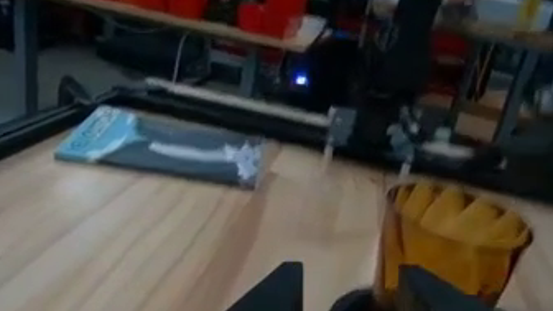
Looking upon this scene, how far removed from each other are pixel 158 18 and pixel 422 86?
76.76 inches

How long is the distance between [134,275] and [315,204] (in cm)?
23.8

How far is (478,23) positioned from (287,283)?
222.5cm

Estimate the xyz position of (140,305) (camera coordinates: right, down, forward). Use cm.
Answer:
(-9.7, 10.8, 38.1)

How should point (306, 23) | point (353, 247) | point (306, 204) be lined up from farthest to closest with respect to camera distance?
point (306, 23) > point (306, 204) > point (353, 247)

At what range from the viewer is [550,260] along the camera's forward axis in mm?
550

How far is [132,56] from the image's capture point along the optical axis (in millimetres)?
3558

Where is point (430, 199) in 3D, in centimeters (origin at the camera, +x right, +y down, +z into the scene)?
(10.5, 3.0, 35.6)

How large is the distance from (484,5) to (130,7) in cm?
150.3

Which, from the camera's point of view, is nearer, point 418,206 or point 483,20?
point 418,206

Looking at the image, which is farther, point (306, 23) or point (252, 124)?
point (306, 23)

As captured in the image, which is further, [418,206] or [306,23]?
[306,23]

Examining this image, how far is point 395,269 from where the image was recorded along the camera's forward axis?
321 mm

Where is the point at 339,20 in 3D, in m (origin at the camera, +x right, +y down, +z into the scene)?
(0.338, -0.705, 2.858)

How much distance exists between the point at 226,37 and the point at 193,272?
83.57 inches

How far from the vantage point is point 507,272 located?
311mm

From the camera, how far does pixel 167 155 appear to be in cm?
63.6

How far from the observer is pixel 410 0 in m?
0.639

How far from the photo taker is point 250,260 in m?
0.460

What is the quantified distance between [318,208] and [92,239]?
0.242m

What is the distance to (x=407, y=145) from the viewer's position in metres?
0.752

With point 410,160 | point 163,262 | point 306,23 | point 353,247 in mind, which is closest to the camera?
point 163,262

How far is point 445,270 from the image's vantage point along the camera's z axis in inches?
11.93
